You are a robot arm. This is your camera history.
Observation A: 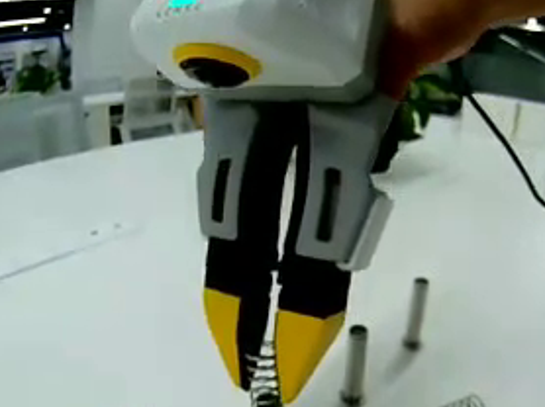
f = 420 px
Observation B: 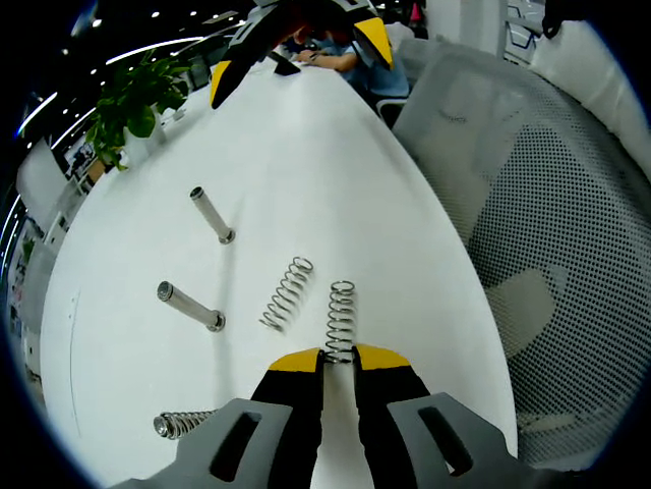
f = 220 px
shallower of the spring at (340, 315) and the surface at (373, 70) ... The spring at (340, 315).
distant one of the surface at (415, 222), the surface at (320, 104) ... The surface at (320, 104).
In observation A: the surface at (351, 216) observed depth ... 0.15 meters.
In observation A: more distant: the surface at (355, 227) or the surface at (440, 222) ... The surface at (440, 222).
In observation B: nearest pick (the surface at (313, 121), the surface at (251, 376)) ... The surface at (251, 376).
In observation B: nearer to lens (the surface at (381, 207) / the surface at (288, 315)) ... The surface at (288, 315).
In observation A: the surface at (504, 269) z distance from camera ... 0.41 meters.
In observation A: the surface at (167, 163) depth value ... 0.89 meters.
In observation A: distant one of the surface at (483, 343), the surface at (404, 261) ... The surface at (404, 261).
